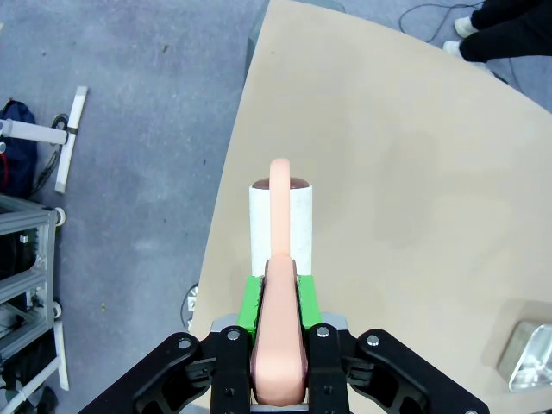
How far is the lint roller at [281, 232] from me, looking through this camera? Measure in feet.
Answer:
0.6
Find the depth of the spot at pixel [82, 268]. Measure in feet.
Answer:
4.2
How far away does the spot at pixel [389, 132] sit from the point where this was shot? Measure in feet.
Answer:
1.2
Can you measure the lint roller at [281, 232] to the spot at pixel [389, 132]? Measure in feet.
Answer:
0.9
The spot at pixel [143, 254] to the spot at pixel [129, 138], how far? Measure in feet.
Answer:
1.7
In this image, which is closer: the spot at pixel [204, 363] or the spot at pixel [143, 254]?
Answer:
spot at pixel [204, 363]
